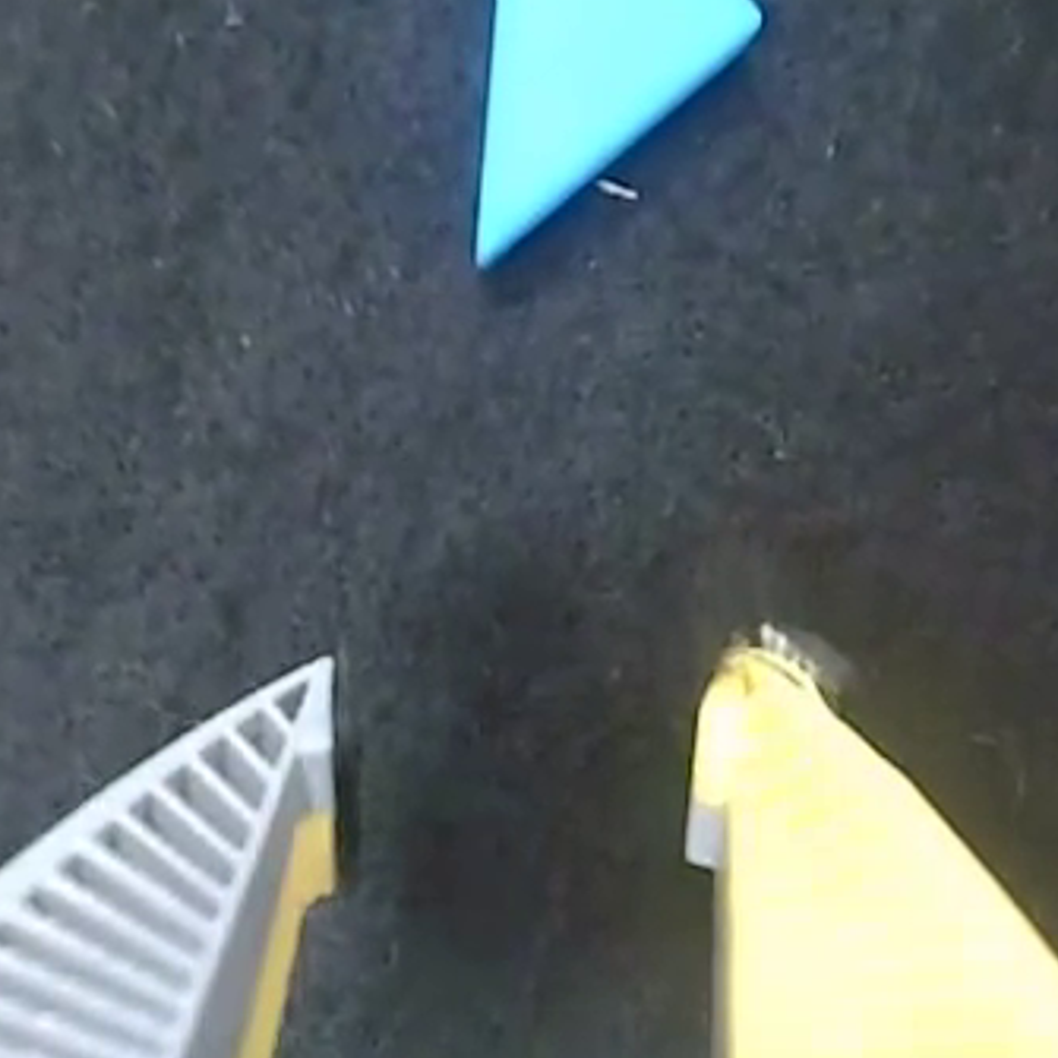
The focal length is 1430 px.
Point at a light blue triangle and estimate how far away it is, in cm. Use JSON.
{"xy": [601, 14], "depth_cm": 13.7}
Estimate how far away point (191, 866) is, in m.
0.10
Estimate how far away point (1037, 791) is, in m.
0.14
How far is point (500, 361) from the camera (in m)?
0.14
